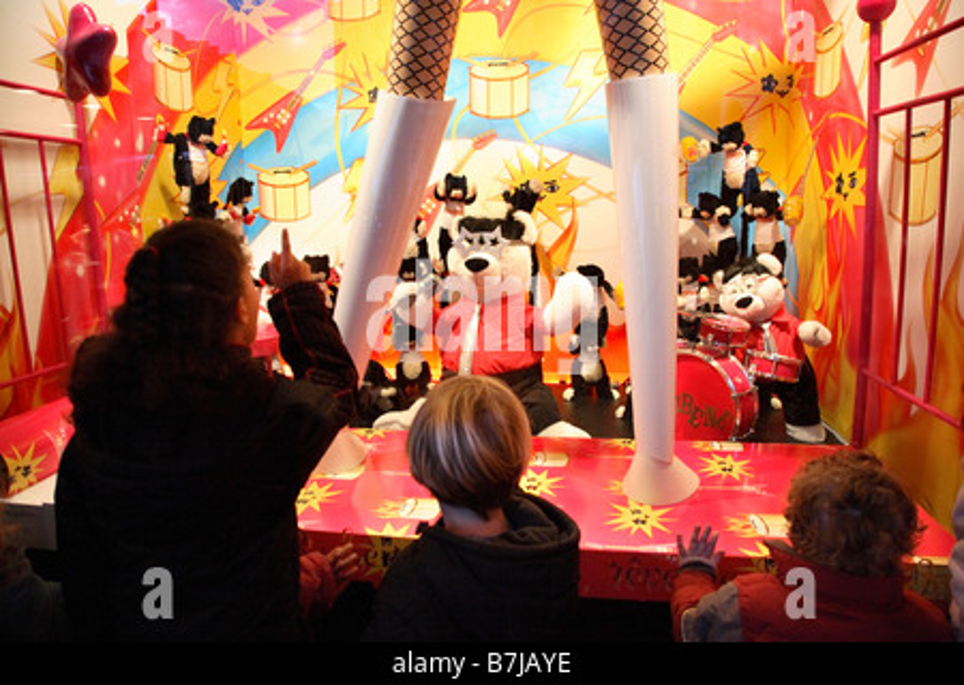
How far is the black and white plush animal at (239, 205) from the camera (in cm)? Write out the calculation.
Edges: (250, 180), (231, 229)
Real span: about 17.8 cm
Span in pixels = sqrt((250 - 231)^2 + (229 - 180)^2) = 53 px
Focal length: about 700 px
Depth = focal length * real span / span in pixels = 700 * 17.8 / 53 = 235.1 cm
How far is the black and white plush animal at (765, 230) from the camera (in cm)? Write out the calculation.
Edges: (773, 190), (781, 263)
Real span: about 21.4 cm
Span in pixels = sqrt((781 - 773)^2 + (263 - 190)^2) = 73 px
Depth = focal length * real span / span in pixels = 700 * 21.4 / 73 = 205.2 cm
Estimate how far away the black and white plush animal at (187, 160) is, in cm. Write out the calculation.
Edges: (160, 123), (193, 217)
Real span: about 31.4 cm
Span in pixels = sqrt((193 - 160)^2 + (217 - 123)^2) = 100 px
Depth = focal length * real span / span in pixels = 700 * 31.4 / 100 = 219.8 cm
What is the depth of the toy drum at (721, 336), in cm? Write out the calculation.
Edges: (697, 333), (750, 333)
Real span: about 13.4 cm
Span in pixels = 750 - 697 = 53 px
Depth = focal length * real span / span in pixels = 700 * 13.4 / 53 = 177.0 cm
